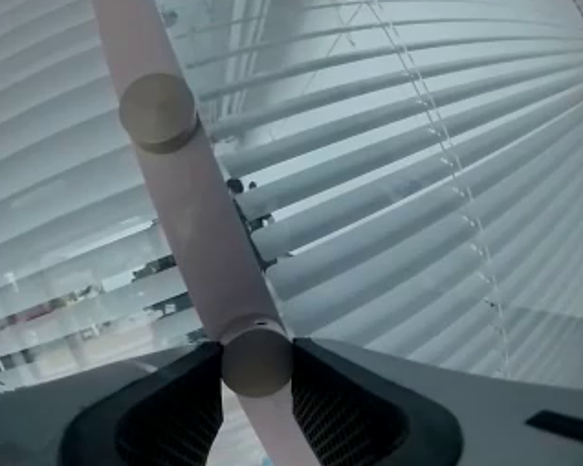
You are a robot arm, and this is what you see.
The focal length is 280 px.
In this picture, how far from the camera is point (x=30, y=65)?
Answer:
~9.4 cm.
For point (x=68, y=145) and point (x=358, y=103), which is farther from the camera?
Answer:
Point (x=358, y=103).
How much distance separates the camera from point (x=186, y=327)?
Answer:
~12.1 cm.
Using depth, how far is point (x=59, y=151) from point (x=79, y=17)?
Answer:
~8.2 cm.
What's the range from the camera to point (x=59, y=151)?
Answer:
~10.3 cm.
